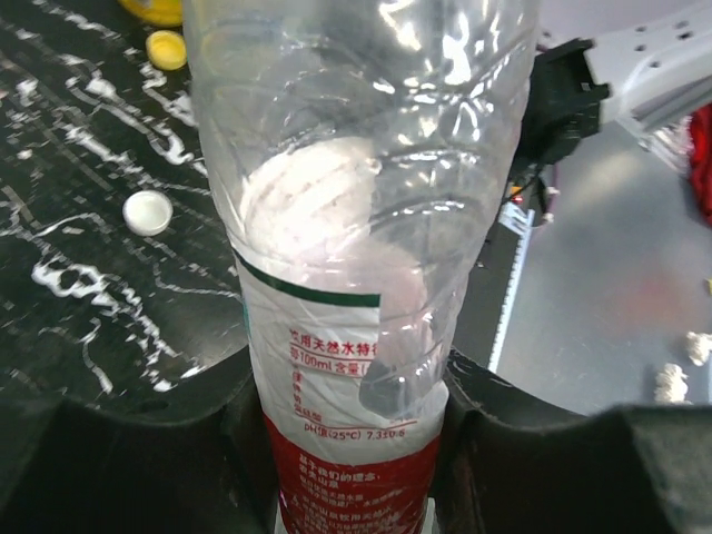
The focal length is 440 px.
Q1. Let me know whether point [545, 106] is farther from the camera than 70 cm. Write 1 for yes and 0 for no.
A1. 0

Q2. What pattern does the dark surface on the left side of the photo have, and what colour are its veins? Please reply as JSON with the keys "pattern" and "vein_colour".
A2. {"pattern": "marbled", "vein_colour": "white"}

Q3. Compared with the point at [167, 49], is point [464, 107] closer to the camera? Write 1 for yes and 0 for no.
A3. 1

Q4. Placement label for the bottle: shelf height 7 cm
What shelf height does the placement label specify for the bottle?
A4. 7 cm

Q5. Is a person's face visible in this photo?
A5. No, there is no face visible in this photo.

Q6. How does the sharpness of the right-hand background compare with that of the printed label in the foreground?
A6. The background is blurrier

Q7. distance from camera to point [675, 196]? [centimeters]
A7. ~67.9 cm

